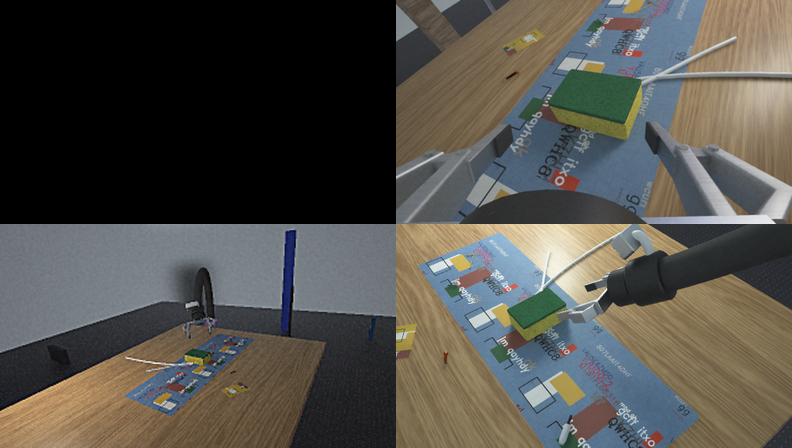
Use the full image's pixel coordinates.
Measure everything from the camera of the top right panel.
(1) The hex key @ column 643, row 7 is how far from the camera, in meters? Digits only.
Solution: 0.395
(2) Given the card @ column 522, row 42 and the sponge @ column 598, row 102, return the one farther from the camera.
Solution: card
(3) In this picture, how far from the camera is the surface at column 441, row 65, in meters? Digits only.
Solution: 0.430
